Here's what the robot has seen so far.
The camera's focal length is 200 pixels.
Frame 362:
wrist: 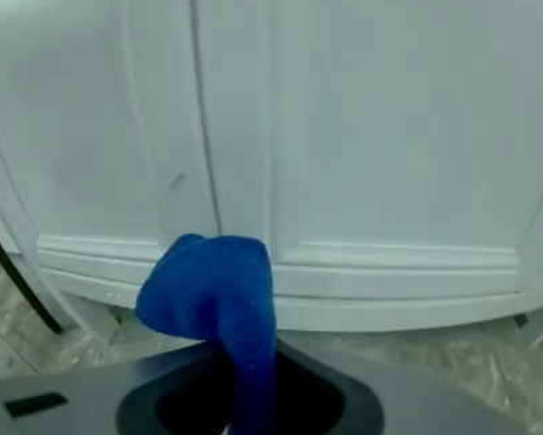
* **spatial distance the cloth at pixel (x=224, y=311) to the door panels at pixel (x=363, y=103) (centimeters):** 11.4
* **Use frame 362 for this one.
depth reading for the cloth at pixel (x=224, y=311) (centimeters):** 8.2
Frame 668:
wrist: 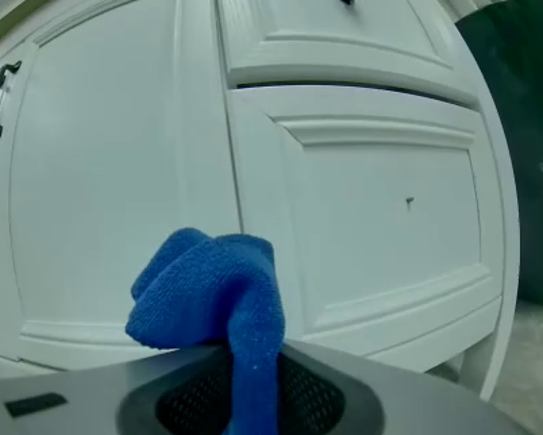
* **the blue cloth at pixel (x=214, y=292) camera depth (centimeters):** 8.3
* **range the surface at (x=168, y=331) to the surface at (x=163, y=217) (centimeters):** 8.5
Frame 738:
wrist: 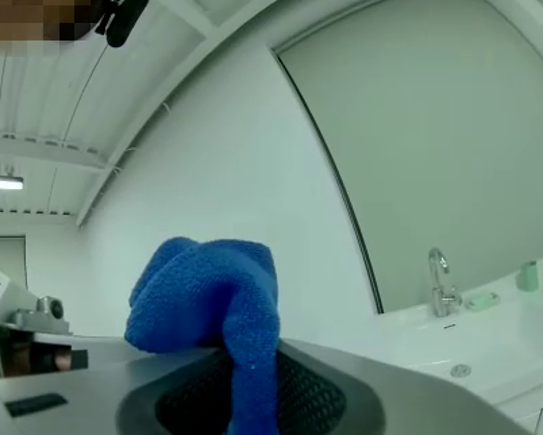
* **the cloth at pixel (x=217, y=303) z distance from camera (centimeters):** 8.5
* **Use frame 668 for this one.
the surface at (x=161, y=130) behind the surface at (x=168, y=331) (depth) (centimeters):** 6.5
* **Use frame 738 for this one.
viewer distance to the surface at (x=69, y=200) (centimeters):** 240.1
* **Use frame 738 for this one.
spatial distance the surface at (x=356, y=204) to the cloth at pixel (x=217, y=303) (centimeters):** 99.1
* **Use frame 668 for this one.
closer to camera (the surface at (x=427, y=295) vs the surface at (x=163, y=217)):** surface at (x=163, y=217)
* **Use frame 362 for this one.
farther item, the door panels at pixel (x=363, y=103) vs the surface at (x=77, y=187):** surface at (x=77, y=187)
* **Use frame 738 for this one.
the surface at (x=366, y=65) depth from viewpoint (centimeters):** 100.0
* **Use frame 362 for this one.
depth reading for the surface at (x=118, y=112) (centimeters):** 9.3
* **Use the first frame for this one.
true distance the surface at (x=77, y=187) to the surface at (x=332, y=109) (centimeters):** 18.2
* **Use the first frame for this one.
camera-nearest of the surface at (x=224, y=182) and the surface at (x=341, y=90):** surface at (x=341, y=90)
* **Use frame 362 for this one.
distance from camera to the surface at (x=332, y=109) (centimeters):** 8.9
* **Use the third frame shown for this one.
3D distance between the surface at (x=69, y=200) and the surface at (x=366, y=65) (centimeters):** 405.8
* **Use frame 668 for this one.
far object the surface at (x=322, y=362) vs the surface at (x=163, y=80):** surface at (x=163, y=80)
